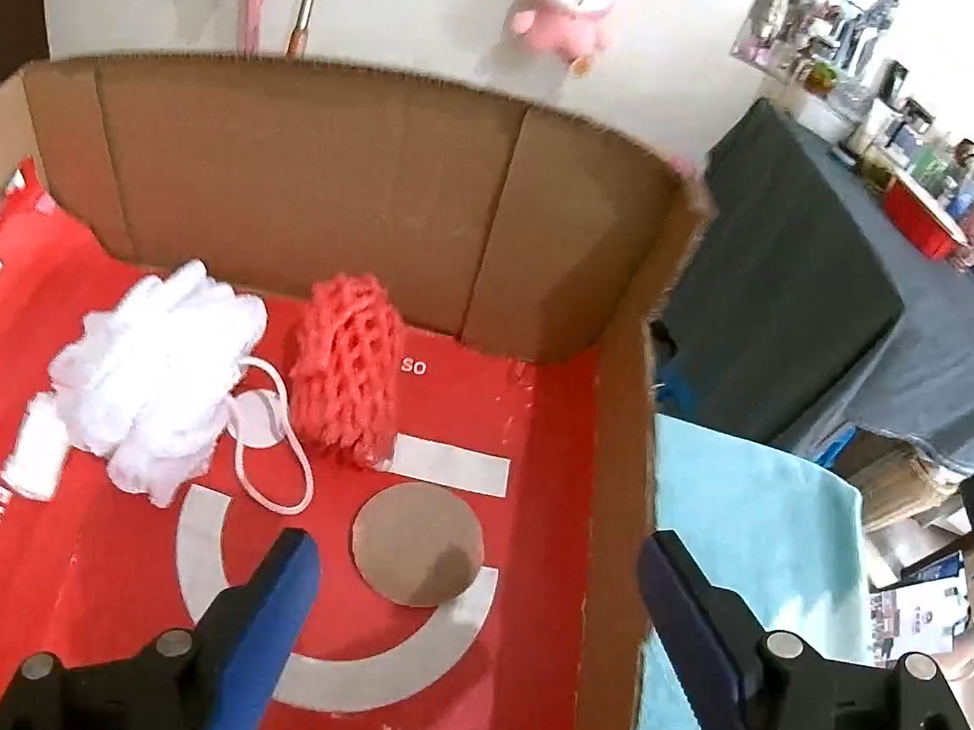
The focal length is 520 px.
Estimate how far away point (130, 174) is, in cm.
21.2
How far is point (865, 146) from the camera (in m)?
0.67
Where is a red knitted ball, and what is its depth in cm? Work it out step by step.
Location: (351, 337)
Edge pixels: (294, 365), (398, 373)
Size in the image = √((398 - 294)² + (373 - 365)²) = 104 px
Real size ≈ 4.3 cm
Distance = focal length · real size / size in the image = 520 · 4.3 / 104 = 21.5 cm
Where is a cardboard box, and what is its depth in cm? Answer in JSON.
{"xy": [524, 231], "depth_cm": 21.6}
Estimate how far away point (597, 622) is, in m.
0.17
